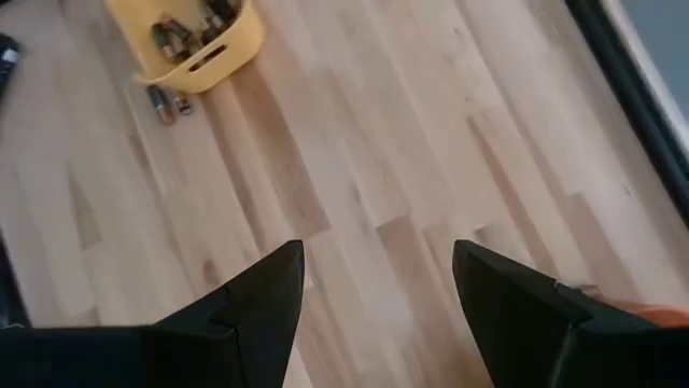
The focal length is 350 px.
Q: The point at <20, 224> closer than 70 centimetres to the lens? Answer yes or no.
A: Yes
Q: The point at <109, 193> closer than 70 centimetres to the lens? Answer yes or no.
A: Yes
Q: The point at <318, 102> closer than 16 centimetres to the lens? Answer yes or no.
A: No
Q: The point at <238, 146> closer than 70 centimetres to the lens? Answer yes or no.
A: Yes
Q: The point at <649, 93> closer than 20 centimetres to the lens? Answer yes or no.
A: No
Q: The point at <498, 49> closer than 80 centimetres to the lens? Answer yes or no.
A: Yes
